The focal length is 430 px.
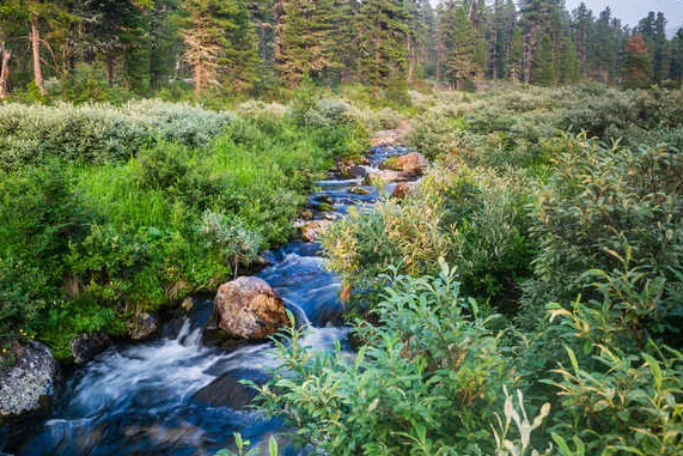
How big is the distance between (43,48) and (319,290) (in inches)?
1189

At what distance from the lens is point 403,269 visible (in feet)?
18.3

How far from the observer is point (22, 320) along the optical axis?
18.0ft

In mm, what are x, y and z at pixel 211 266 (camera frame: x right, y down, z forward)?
(-2441, 716, 8063)

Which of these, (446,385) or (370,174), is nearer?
(446,385)

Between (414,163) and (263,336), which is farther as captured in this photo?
(414,163)

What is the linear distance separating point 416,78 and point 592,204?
59299 millimetres

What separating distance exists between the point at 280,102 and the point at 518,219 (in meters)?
31.2

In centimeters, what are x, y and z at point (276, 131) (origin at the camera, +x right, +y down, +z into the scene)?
(-267, -402, 1775)

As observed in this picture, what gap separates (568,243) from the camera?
3481mm

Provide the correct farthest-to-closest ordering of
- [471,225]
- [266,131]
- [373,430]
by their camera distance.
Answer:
1. [266,131]
2. [471,225]
3. [373,430]

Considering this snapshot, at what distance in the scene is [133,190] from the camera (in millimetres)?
8793

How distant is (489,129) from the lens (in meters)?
18.1

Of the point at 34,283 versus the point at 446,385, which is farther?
the point at 34,283

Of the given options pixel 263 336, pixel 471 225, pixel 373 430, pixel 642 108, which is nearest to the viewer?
pixel 373 430

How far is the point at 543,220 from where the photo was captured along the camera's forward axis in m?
3.66

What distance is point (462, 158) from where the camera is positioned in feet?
34.2

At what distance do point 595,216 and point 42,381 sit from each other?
6458 millimetres

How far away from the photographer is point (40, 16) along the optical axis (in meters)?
19.5

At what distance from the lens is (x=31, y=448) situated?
497cm

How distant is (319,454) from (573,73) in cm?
7934

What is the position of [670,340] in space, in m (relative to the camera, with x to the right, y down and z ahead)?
(2.01, 0.69, 2.61)

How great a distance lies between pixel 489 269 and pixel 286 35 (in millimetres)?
36983
